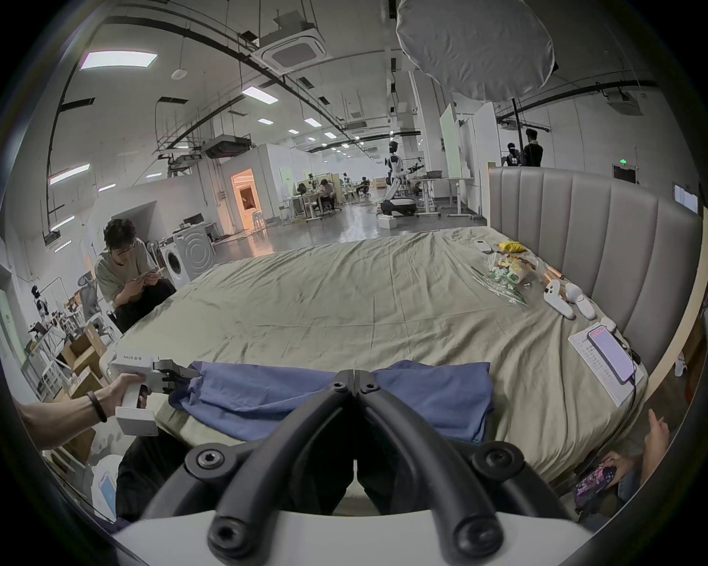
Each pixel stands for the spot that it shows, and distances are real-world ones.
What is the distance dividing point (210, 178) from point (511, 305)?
348.41 inches

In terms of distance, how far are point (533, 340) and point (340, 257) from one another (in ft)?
2.69

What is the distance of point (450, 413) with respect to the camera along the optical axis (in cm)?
25.0

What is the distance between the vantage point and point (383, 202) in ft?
13.08

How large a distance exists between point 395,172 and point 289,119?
563.4 cm

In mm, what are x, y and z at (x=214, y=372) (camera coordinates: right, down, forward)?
(-321, 206, 384)

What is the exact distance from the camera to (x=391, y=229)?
3185 mm

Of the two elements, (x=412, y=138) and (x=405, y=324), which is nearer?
(x=405, y=324)

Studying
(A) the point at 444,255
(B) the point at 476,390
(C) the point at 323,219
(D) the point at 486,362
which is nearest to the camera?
(B) the point at 476,390

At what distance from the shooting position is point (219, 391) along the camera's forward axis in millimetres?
349

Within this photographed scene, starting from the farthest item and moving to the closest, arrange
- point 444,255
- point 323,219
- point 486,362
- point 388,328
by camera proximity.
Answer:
1. point 323,219
2. point 444,255
3. point 388,328
4. point 486,362

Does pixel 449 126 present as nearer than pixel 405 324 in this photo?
No

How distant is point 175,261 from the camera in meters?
2.21

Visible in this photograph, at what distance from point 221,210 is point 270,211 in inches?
79.12

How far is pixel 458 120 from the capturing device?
2.96m

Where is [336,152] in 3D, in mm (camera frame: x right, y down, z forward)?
(-660, -4753, 6664)

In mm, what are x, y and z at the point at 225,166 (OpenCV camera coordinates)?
(-4917, -4467, 6235)

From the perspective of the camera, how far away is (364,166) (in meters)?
6.75

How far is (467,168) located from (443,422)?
3.97m

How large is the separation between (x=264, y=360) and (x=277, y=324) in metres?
0.14

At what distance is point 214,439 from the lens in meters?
0.26

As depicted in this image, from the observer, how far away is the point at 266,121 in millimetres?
5854

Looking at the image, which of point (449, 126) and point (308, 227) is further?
point (308, 227)
